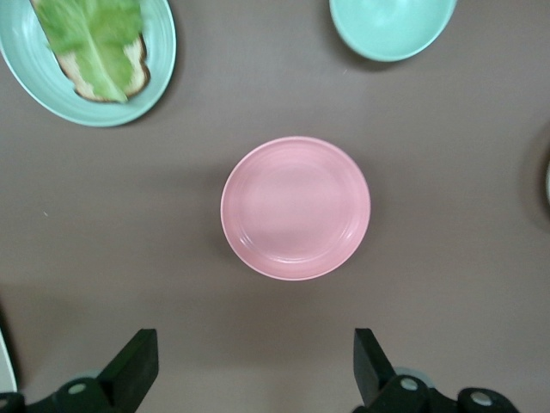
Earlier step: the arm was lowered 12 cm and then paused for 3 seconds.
Please tell me the depth of the spot at pixel <82, 279> as seen from the camera.
Answer:
48.4 cm
How far into the scene is the pink plate @ <296, 207>, counting from the camera?
Answer:
45.6 cm
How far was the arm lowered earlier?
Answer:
12 cm
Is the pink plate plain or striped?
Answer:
Plain
camera to the spot at pixel <407, 307> longer than camera to the spot at pixel <25, 145>?
Answer:
yes
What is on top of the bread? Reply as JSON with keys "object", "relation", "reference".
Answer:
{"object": "lettuce leaf", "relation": "on", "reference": "bread"}
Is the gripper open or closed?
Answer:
Open
What distance is the spot at pixel <149, 141> from the camera at?
Answer:
43.3 cm
